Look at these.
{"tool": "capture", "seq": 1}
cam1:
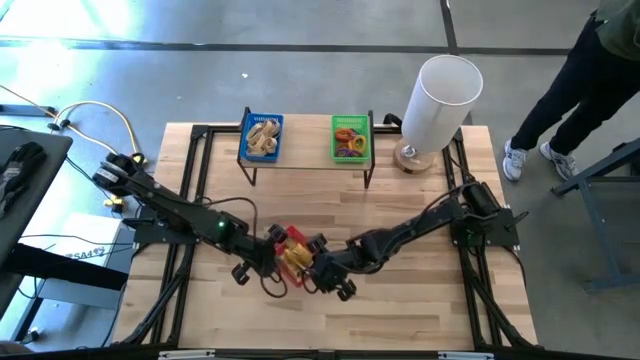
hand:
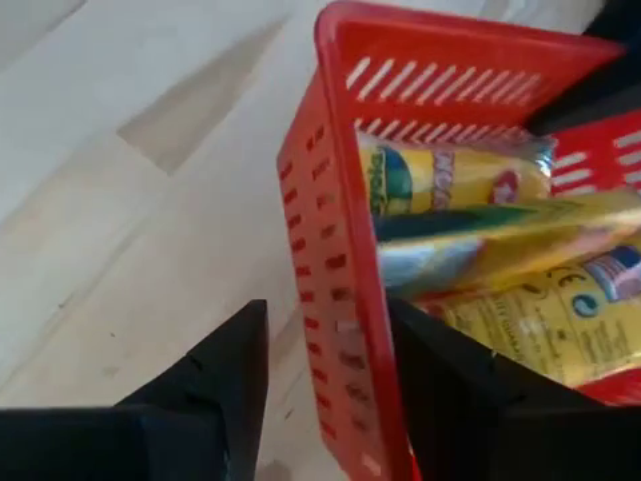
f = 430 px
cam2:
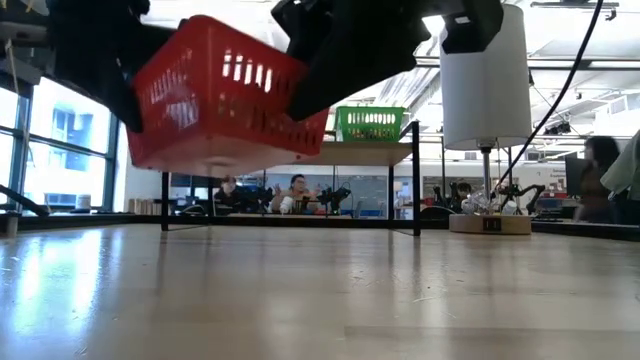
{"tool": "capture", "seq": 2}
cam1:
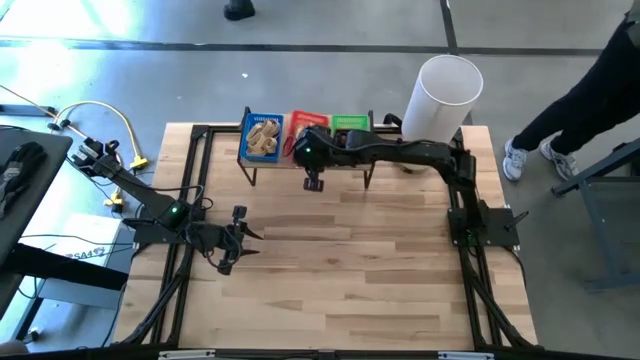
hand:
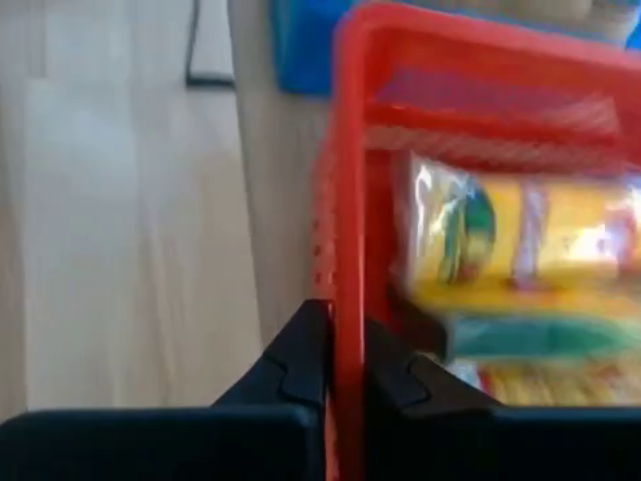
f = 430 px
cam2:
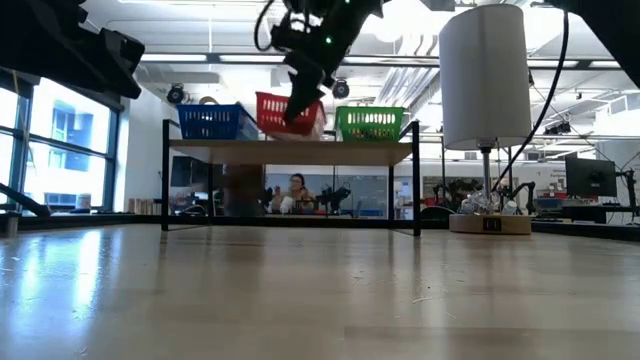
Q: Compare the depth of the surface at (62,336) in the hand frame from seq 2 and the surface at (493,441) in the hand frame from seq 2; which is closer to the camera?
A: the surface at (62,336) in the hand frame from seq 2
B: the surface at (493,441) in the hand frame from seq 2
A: B
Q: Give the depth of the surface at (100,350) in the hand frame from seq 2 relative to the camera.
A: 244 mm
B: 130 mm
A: A
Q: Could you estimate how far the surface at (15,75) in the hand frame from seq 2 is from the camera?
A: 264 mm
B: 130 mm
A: A
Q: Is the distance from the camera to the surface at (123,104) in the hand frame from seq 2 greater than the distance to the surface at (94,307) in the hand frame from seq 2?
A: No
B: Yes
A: B
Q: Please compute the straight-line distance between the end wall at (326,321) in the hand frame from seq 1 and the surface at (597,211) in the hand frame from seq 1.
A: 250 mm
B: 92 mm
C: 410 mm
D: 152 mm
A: B
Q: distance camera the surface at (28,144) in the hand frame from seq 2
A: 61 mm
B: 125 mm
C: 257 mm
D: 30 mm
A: C
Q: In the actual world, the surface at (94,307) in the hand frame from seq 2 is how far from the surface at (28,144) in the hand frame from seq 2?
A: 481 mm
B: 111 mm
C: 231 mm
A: B
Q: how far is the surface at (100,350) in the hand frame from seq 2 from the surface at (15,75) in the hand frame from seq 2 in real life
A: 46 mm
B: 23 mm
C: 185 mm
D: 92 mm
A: C
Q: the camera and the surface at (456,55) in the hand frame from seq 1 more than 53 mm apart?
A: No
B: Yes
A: B
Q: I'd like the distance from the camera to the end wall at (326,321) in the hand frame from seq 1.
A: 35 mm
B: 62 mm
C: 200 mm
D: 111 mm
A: D
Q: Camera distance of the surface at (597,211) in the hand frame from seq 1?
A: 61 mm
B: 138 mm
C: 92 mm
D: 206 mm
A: B
